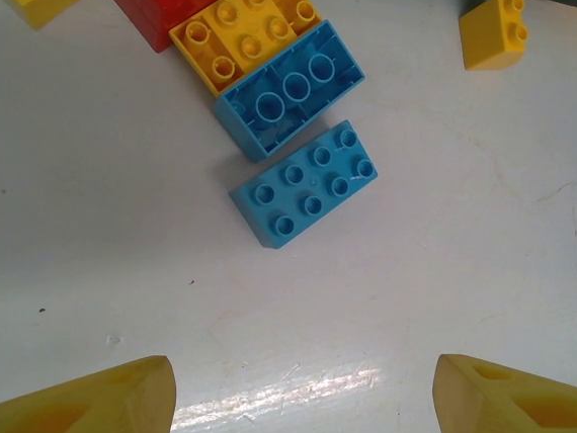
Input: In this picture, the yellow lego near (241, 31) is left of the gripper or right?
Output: left
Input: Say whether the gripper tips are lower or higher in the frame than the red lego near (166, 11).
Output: lower
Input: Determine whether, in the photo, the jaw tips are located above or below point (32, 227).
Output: below
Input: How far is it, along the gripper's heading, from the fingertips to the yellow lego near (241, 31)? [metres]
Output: approx. 0.118m
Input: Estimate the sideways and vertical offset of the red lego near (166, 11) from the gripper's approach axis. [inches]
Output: left: 2.0in / up: 3.2in
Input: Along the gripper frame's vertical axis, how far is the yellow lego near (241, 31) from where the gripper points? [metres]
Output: up: 0.074m
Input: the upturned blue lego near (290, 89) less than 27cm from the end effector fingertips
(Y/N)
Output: Y
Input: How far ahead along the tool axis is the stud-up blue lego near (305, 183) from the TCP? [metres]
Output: approx. 0.101m
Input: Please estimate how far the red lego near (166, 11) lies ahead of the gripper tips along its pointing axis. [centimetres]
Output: approx. 9.4cm
